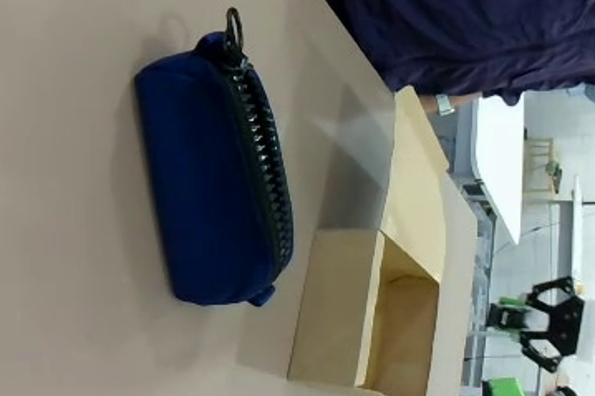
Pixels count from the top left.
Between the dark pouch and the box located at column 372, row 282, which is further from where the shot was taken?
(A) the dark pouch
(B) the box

(B) the box

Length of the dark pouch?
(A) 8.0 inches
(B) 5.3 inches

(A) 8.0 inches

